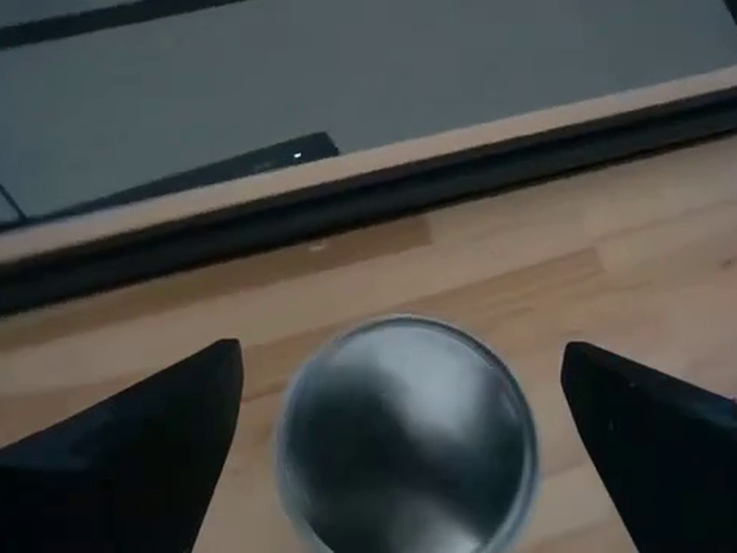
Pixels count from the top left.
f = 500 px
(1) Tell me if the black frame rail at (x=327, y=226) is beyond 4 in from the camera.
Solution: Yes.
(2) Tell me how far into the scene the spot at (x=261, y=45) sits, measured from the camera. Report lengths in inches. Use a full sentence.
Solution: From the viewpoint of this photo, the spot at (x=261, y=45) is 36.2 in away.
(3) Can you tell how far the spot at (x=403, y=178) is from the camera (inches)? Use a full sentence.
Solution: In camera coordinates, the spot at (x=403, y=178) has a depth of 9.5 in.
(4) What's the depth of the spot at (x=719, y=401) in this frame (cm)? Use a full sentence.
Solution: Measured from the camera, the spot at (x=719, y=401) is 7.7 cm away.
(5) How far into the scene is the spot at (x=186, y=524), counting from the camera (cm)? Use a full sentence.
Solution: In camera coordinates, the spot at (x=186, y=524) has a depth of 8.0 cm.
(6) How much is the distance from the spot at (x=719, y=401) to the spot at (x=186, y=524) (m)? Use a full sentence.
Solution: The distance separating the spot at (x=719, y=401) and the spot at (x=186, y=524) is roughly 0.087 m.
